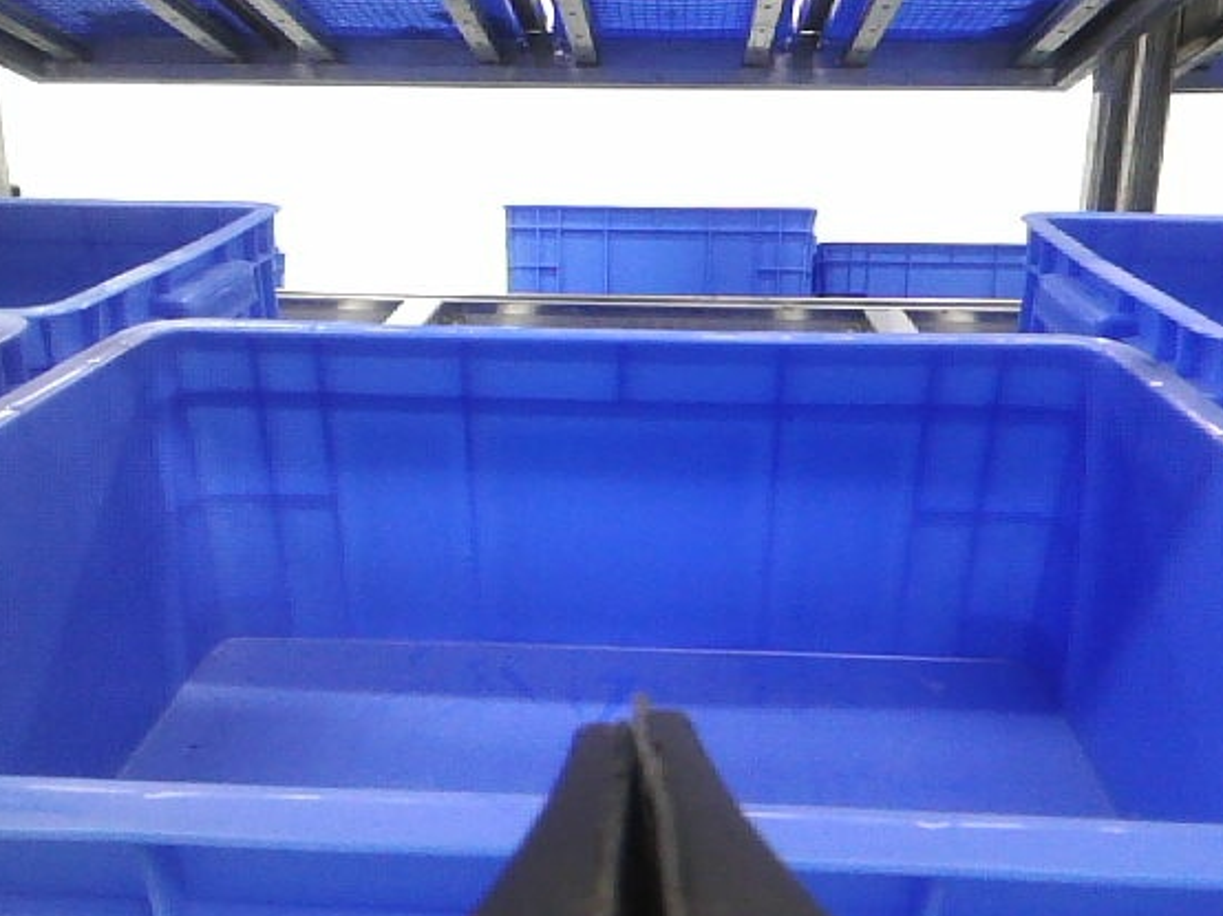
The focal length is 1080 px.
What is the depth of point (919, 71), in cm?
200.1
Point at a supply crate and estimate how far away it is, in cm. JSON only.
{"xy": [564, 250], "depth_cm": 151.5}
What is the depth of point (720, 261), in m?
1.498
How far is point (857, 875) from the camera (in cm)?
18.9
